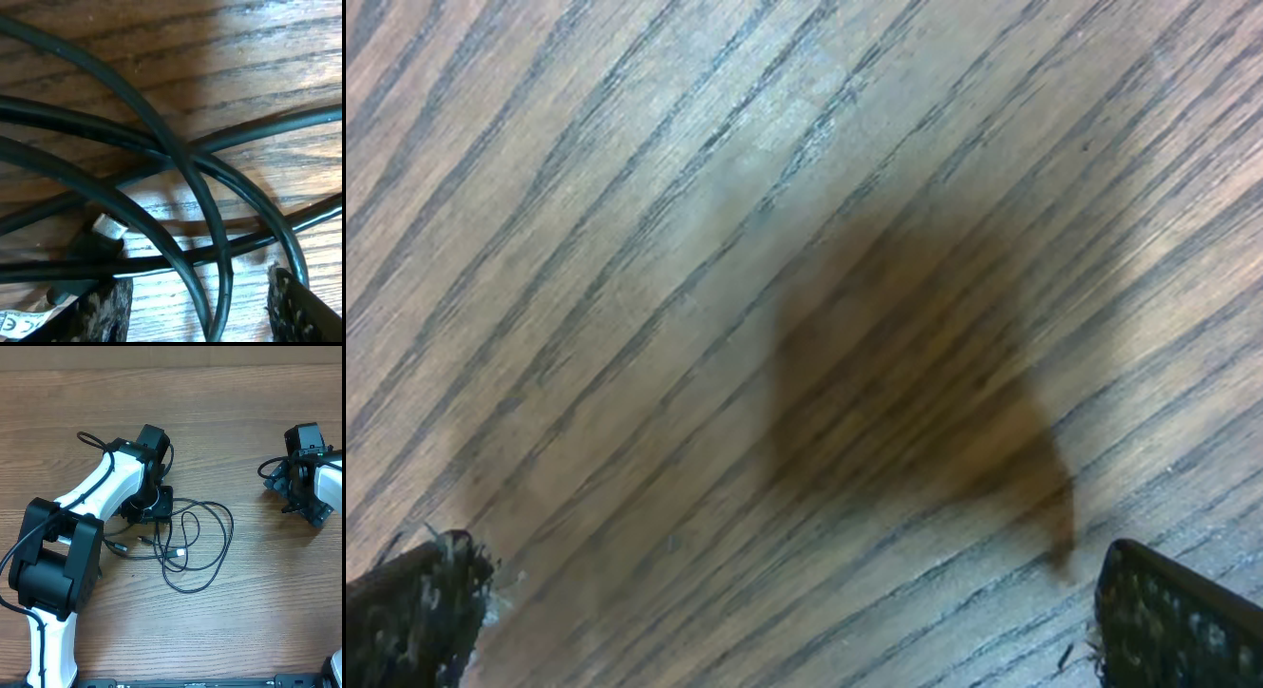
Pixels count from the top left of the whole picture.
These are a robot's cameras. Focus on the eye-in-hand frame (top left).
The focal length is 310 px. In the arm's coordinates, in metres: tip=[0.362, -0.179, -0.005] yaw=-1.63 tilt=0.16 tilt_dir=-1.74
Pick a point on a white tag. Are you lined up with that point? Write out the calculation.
White tag: pixel (4, 322)
Where the gripper would land: (201, 281)
Offset right in the image ~ -0.061 m
Offset up in the image ~ -0.012 m
Image right, in the arm's axes = (cos(yaw), sin(yaw)) = (cos(-1.63), sin(-1.63)) = (-0.059, -0.998)
Image up, in the arm's axes = (-sin(yaw), cos(yaw)) = (0.998, -0.059)
Move = offset right * image right + offset up * image up = -0.061 * (-0.059, -0.998) + (-0.012) * (0.998, -0.059) = (-0.008, 0.062) m
Goal = tip + move = (0.362, -0.179) + (-0.008, 0.062) = (0.354, -0.117) m
Distance to move = sqrt((-0.008)**2 + 0.062**2) = 0.063 m
Lined up (within 0.02 m)? 0.063 >= 0.02, so no
